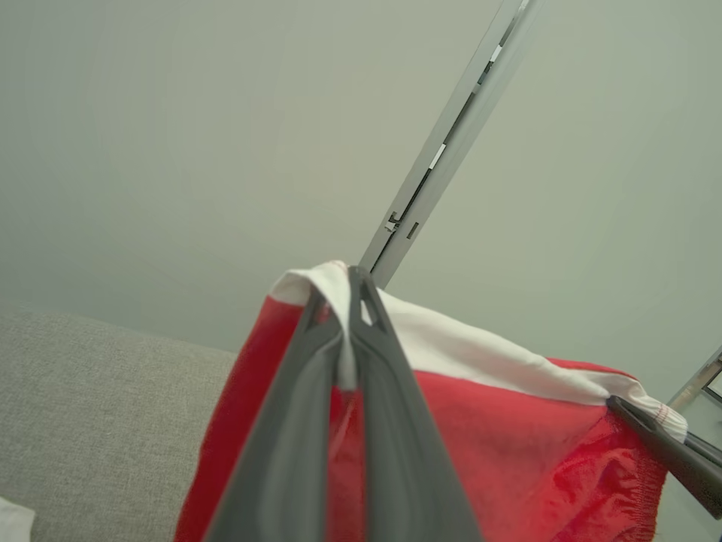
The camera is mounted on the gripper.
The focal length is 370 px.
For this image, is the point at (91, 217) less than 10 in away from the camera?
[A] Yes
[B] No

B

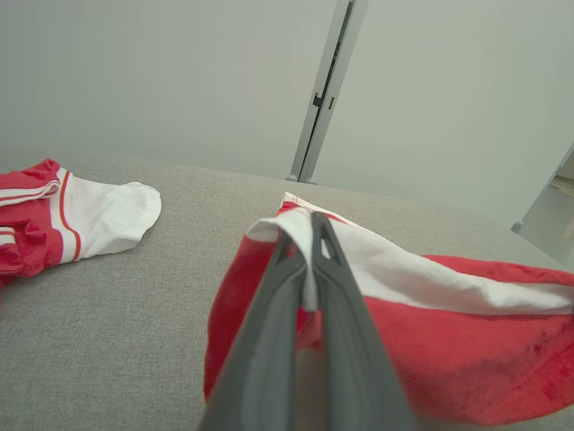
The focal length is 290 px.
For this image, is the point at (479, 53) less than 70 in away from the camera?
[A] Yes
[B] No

A

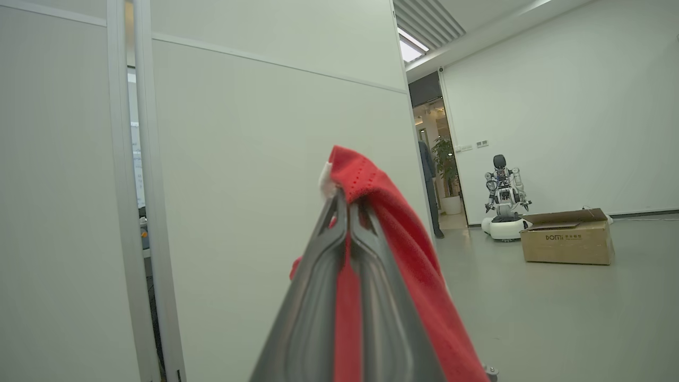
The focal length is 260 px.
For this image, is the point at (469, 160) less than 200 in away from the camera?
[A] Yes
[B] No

A

